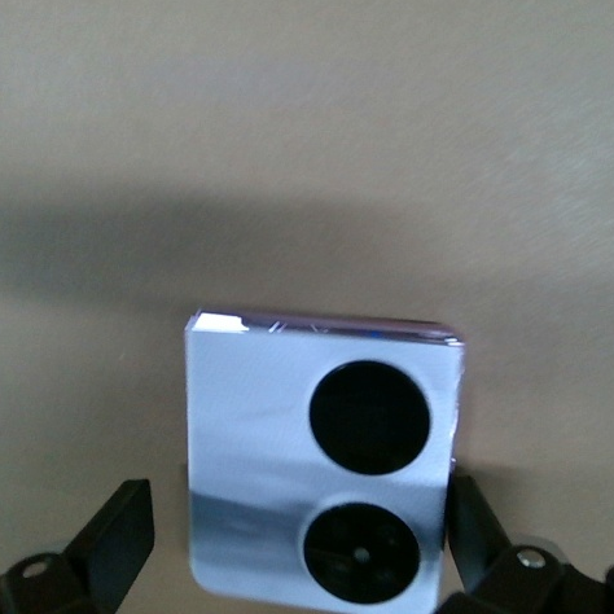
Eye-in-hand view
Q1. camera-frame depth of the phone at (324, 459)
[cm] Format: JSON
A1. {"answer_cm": 13.5}

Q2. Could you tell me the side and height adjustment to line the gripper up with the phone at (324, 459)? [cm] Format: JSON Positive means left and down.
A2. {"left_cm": -0.8, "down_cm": -2.1}

